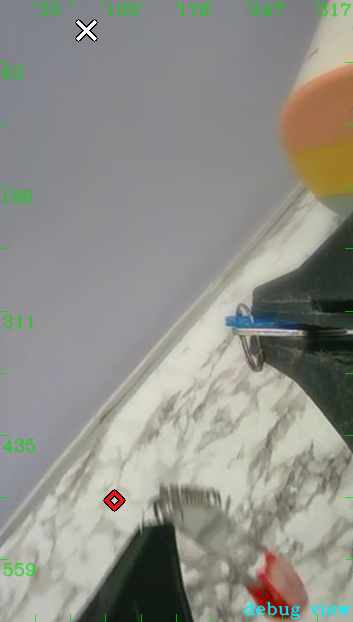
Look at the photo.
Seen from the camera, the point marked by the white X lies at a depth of 62.2 cm.
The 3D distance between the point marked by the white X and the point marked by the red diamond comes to 59.2 cm.
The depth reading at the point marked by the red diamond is 75.1 cm.
